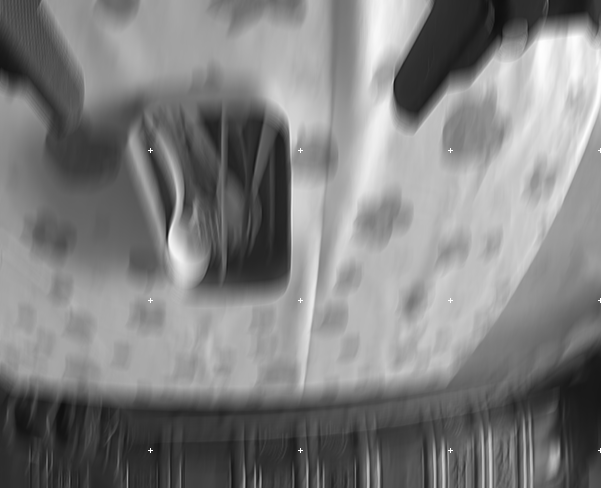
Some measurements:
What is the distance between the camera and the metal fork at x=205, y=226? around 15.2in
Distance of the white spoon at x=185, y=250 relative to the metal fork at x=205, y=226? around 1.3in
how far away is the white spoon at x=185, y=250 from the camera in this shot around 15.2in
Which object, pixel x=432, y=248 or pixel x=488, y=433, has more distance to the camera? pixel x=488, y=433
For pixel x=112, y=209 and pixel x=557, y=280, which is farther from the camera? pixel x=557, y=280
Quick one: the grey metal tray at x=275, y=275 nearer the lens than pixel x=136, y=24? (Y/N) N
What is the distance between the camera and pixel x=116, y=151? around 12.7in
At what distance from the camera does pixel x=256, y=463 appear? around 48.2in
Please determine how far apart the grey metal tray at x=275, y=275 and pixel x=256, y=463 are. around 43.8in
